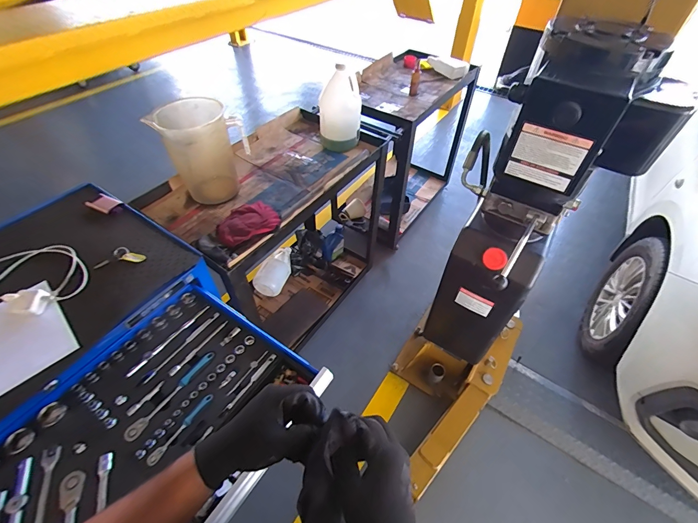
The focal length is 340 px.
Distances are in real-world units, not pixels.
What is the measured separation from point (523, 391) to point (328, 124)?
1.44 meters

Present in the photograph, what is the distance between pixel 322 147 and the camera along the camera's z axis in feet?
4.55

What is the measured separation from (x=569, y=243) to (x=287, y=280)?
186.6 cm

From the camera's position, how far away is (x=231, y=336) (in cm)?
74.3

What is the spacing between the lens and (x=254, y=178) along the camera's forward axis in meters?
1.25

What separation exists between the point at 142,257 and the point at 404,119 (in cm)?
132.2

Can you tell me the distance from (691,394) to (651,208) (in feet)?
3.05

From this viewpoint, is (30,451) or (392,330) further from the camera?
(392,330)

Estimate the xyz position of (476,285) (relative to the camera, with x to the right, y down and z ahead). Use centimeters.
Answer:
(27.9, 5.0, 73.6)

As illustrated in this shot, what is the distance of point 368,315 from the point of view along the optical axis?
1.85 m

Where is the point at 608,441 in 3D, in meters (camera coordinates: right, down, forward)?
(1.102, 0.761, 1.441)

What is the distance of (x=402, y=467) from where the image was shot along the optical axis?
14.46 inches

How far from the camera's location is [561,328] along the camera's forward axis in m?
1.83

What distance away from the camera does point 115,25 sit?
154.4 cm

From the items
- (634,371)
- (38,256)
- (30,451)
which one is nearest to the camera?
(30,451)

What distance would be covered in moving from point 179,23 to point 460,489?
2574 mm

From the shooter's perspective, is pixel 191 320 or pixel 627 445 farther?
pixel 627 445

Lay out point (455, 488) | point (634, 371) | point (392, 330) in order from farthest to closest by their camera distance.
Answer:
point (392, 330)
point (455, 488)
point (634, 371)

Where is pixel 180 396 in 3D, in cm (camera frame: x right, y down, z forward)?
(-32.4, 25.9, 66.3)

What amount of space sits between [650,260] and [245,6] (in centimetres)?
267.9

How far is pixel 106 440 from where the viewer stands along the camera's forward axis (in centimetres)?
62.1

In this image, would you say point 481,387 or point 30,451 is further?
point 481,387

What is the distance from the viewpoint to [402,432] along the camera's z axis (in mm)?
1502
